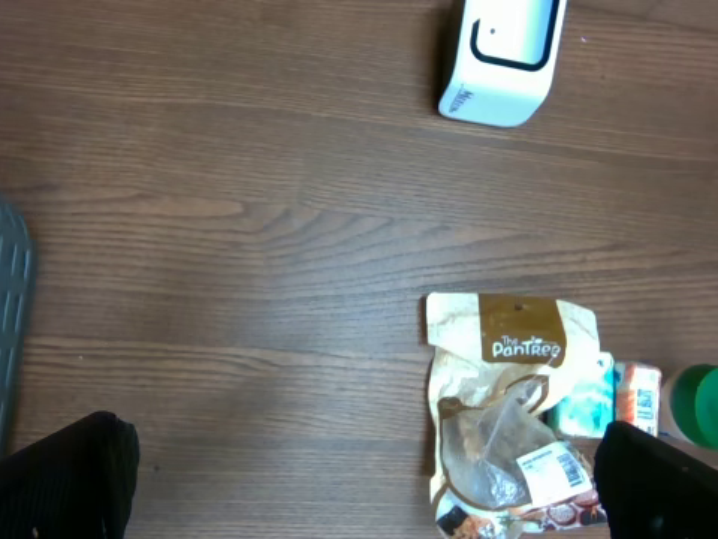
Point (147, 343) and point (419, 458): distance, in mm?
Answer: 246
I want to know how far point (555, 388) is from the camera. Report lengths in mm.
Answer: 416
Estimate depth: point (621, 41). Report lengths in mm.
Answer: 521
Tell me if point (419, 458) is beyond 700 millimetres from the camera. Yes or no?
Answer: no
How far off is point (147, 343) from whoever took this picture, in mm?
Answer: 391
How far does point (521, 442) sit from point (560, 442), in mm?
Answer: 33
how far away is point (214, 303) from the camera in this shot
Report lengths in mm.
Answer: 405
